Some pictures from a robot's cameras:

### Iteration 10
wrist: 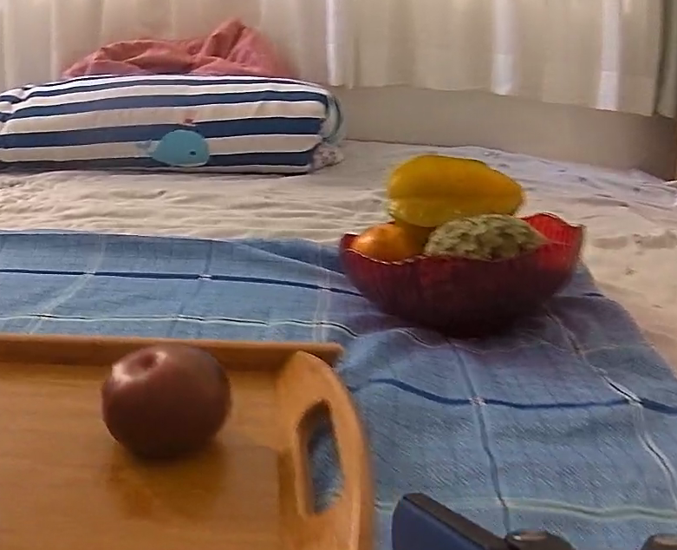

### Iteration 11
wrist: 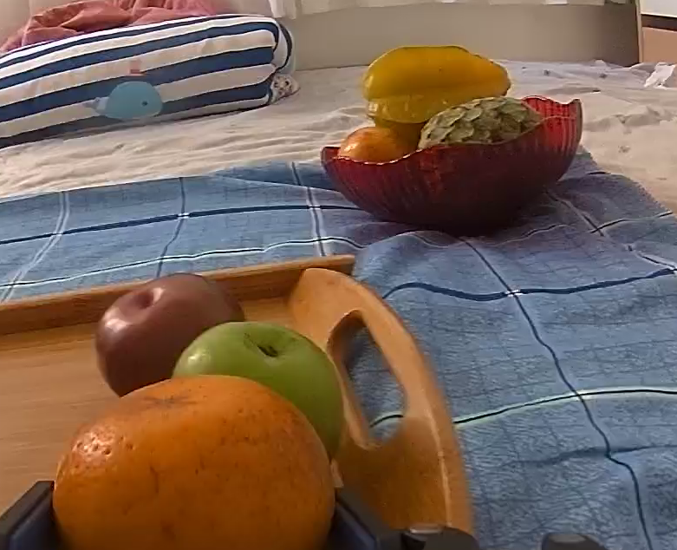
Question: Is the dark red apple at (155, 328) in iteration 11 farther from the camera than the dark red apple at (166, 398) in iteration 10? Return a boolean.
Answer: false

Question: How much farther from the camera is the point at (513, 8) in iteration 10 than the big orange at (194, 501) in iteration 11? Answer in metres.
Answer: 1.444 m

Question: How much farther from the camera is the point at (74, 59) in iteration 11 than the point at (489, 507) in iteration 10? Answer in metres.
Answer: 0.726 m

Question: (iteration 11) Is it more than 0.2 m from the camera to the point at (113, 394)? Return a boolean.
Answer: true

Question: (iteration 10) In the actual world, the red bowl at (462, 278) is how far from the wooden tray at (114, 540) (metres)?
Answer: about 0.319 m

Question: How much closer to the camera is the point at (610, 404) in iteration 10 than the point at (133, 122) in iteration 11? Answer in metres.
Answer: 0.641 m

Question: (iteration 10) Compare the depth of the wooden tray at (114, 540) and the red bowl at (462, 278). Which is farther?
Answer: the red bowl

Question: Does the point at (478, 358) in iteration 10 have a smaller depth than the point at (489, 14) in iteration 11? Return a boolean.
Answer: true

